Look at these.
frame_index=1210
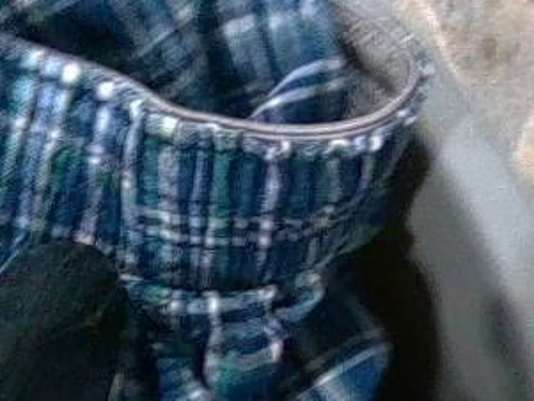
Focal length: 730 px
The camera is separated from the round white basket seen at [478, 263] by 0.119 meters.
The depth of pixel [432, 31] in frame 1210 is 0.802 meters.
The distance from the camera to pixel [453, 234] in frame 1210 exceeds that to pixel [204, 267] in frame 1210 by 0.025 meters.
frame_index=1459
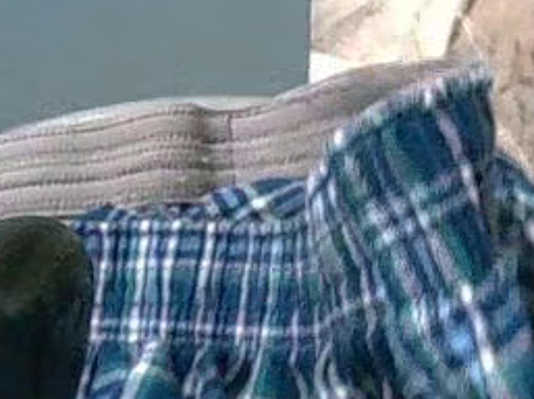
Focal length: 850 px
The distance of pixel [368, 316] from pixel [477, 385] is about 0.019 meters.
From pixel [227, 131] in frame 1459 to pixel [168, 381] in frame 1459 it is 0.099 meters.
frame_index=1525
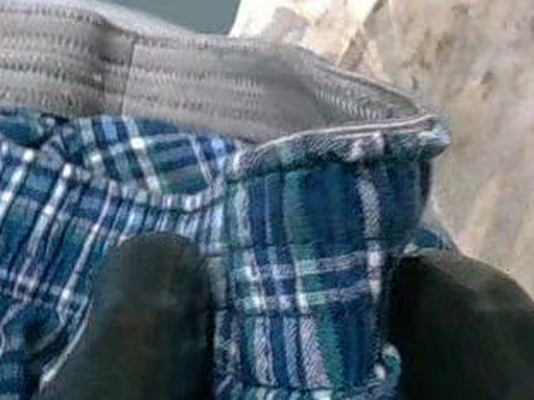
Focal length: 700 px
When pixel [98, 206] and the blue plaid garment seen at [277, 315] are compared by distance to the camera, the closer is the blue plaid garment seen at [277, 315].
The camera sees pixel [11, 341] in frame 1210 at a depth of 0.072 meters.
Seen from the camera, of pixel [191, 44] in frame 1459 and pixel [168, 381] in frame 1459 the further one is pixel [191, 44] in frame 1459.
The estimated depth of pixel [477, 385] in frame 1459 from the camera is 0.101 meters.
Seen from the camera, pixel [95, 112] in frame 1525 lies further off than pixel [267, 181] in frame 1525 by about 0.054 meters.
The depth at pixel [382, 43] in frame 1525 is 0.916 meters.
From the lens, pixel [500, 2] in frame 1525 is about 0.978 meters away.
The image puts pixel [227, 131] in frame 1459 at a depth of 0.223 meters.
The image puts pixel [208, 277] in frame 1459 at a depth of 0.154 meters.
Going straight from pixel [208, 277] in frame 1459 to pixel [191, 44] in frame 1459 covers 0.204 meters.
